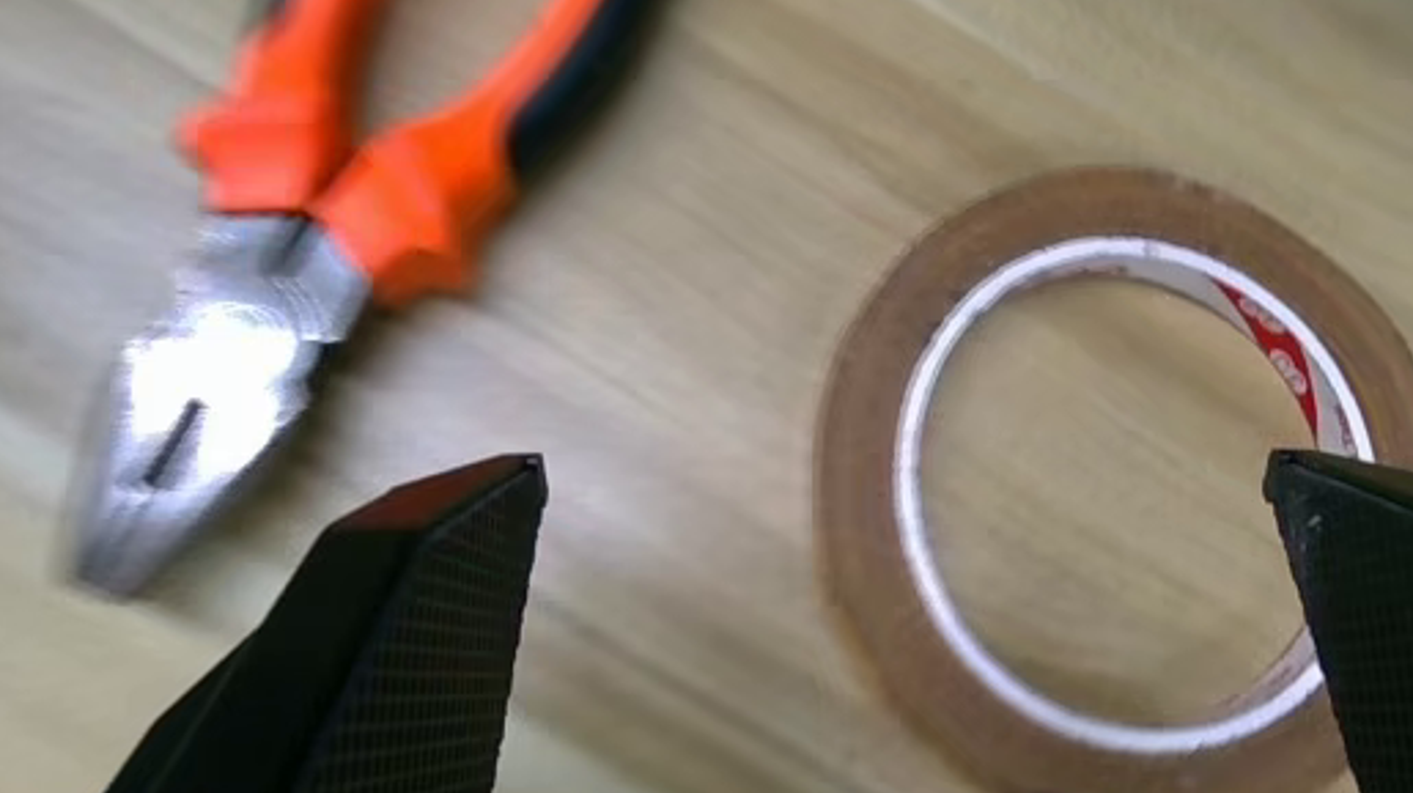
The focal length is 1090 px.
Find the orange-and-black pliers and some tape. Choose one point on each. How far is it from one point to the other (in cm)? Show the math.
Orange-and-black pliers: pixel (327, 229), depth ~ 15.5 cm
Tape: pixel (1156, 229), depth ~ 19.0 cm
Difference in the image plane ~ 13.1 cm
Depth difference = 19.0 - 15.5 = 3.5 cm
Straight-line distance = sqrt(difference in the image plane**2 + depth difference**2) = sqrt(13.1**2 + 3.5**2) = 13.6 cm
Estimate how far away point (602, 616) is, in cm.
16.8
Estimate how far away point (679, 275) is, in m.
0.180
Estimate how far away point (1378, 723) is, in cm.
8.4
